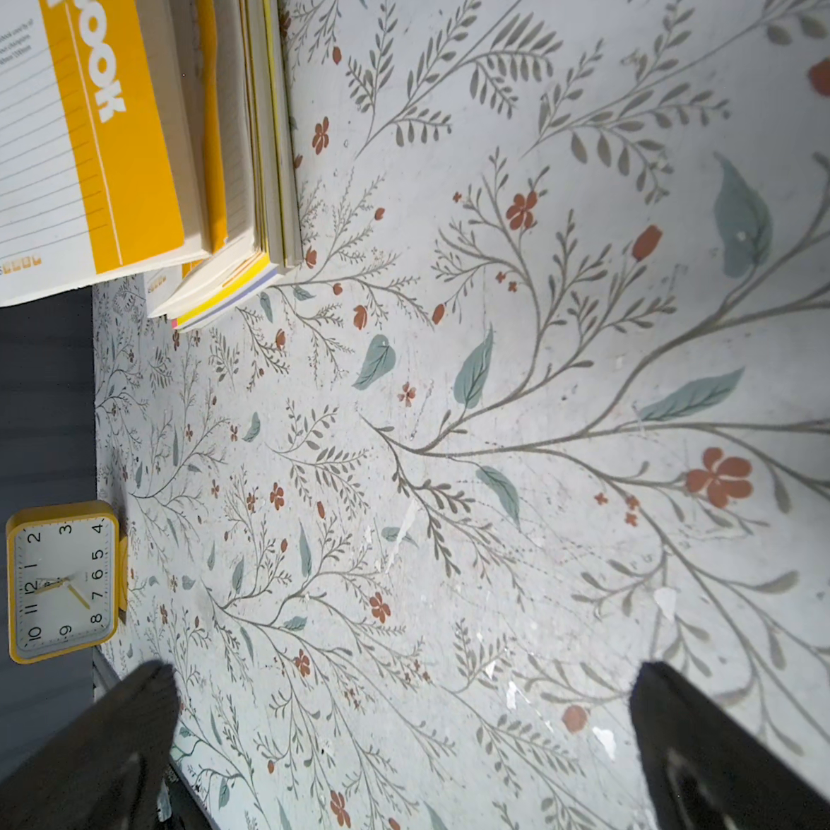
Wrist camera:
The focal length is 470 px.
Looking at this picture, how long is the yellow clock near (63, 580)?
15.6 cm.
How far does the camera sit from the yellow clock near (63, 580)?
51.2 cm.
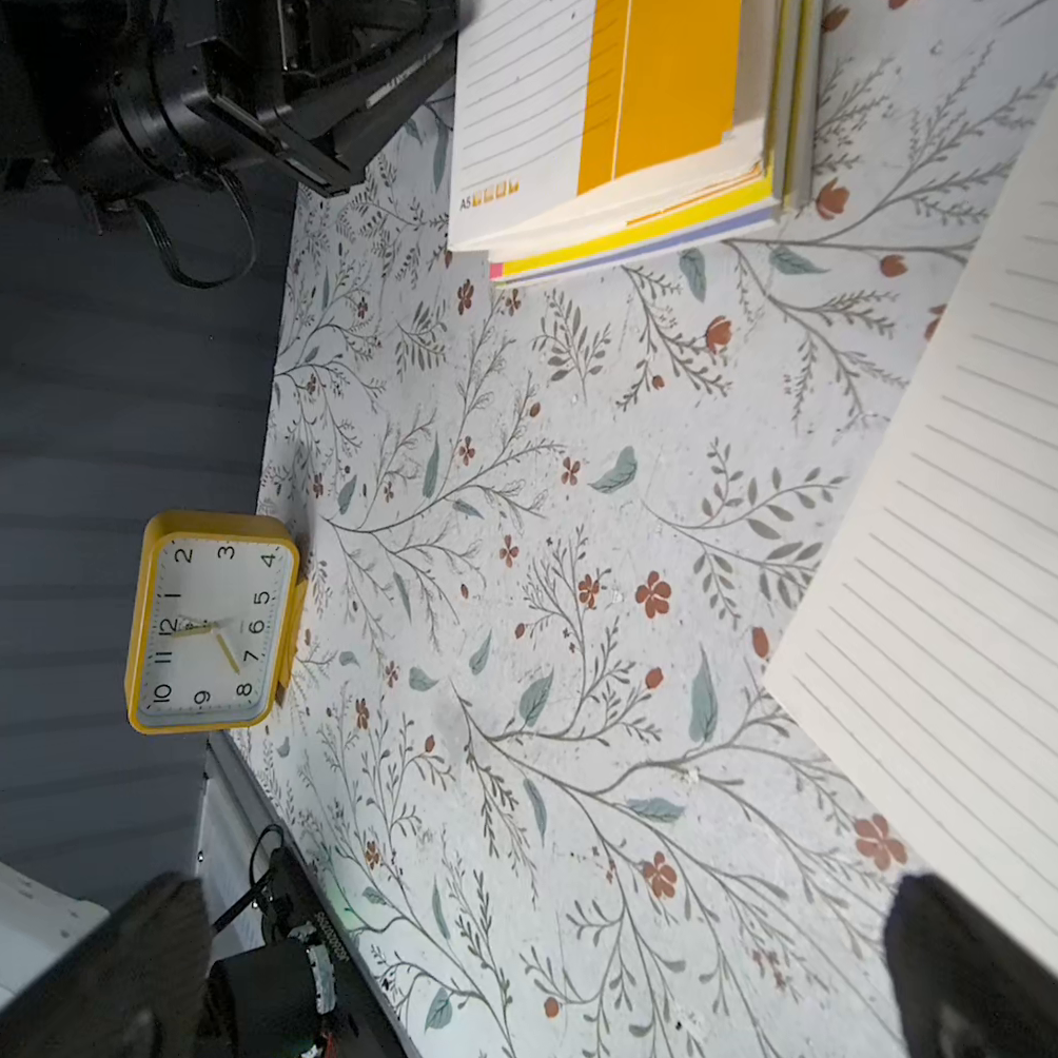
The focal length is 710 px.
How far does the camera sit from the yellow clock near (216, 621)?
51.0 cm.
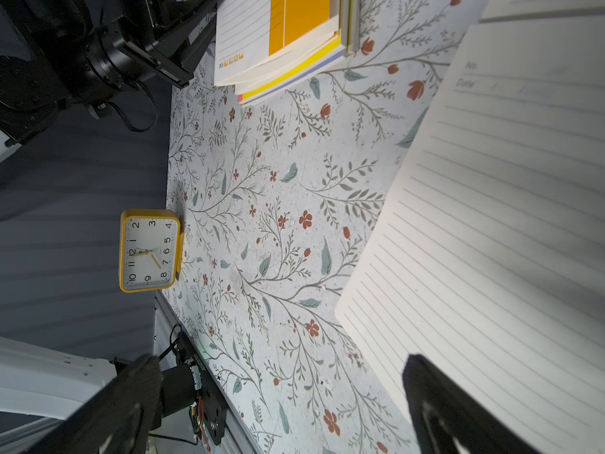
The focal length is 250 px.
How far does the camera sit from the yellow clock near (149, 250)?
48.6 cm.
